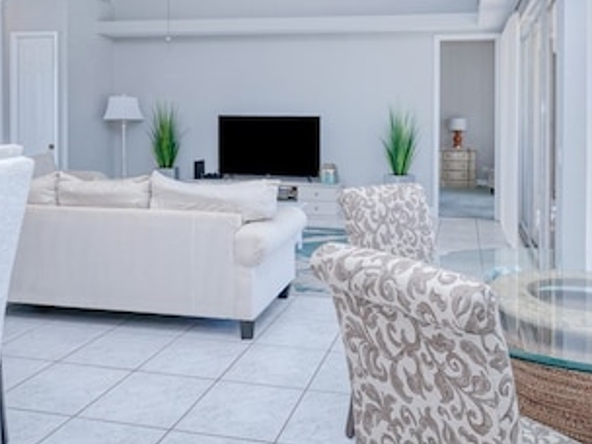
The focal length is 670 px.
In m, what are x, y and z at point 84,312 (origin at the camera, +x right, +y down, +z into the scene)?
(-1.29, 0.56, 4.32)

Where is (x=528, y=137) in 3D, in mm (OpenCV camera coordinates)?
(2267, -823, 6275)

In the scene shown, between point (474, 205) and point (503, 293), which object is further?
point (474, 205)

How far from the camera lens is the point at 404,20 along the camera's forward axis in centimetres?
746

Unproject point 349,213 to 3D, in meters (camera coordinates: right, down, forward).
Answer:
(0.21, -0.03, 2.58)

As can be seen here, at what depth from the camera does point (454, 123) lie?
11837 millimetres

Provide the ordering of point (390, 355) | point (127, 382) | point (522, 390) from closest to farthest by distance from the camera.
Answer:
point (390, 355) → point (522, 390) → point (127, 382)

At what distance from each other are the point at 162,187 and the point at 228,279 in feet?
2.13

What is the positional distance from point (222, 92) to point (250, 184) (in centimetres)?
486

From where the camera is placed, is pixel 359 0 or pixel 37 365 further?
pixel 359 0

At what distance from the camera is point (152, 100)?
28.8ft

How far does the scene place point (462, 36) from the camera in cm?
760

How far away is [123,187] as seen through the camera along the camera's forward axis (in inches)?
155

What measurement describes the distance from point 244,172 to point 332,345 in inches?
201

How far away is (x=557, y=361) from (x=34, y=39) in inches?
296

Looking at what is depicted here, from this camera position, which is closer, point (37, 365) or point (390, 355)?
point (390, 355)

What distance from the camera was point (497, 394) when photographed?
1.00 meters

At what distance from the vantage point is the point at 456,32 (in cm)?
750

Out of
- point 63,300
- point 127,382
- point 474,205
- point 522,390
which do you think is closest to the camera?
point 522,390

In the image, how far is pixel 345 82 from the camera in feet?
26.5

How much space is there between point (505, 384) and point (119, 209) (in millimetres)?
3225

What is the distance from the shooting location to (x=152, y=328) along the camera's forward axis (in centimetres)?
395

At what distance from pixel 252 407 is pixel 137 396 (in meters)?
0.52
